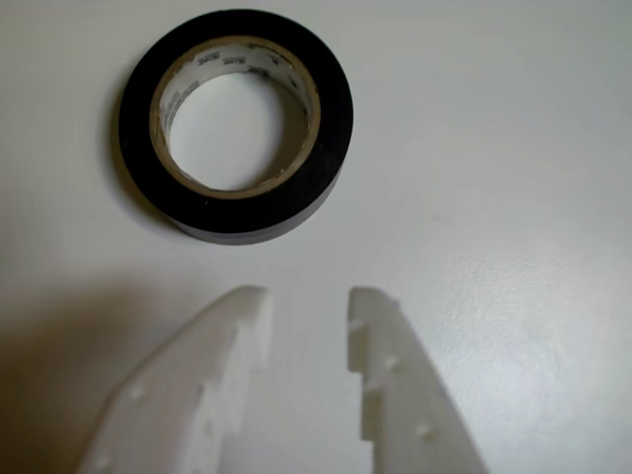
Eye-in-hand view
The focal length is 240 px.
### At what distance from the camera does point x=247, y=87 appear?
173 mm

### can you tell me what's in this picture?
a roll of black tape lies on a plain white surface, with the two pale jaws of a gripper blurry in the foreground.

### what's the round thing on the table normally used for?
sticking or wrapping things

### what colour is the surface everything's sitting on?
it's white, or a very pale grey.

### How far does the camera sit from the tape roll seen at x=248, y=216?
142 mm

